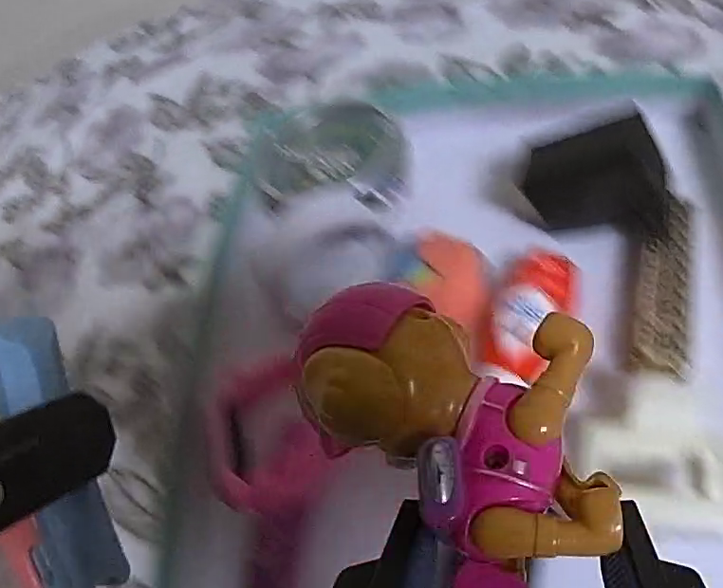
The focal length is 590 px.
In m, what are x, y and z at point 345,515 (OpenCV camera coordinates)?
(-0.008, 0.080, 0.203)

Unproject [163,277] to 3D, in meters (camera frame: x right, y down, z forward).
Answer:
(-0.107, -0.011, 0.303)

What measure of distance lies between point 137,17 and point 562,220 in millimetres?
498

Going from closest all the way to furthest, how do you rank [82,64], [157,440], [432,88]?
[157,440] < [432,88] < [82,64]

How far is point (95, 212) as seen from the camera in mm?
357

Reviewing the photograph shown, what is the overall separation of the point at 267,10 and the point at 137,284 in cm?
25.7

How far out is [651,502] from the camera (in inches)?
5.68

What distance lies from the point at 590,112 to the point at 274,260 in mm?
169

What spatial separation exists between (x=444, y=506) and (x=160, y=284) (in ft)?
0.794

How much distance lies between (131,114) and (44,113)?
0.159 metres

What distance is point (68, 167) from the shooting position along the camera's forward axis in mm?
403

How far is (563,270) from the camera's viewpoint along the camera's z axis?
0.207 meters

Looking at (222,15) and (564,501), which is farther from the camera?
(222,15)

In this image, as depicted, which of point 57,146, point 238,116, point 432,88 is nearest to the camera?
point 432,88

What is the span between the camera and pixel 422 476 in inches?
3.90

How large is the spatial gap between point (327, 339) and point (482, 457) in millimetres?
38

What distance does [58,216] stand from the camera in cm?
37.3

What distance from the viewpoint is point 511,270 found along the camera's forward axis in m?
0.217

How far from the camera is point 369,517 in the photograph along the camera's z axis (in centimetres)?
20.0

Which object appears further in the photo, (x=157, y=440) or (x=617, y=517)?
(x=157, y=440)

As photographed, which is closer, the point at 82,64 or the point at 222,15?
the point at 222,15

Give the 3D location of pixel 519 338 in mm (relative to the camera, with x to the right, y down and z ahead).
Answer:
(54, 15, 196)

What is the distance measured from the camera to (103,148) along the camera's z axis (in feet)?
1.302
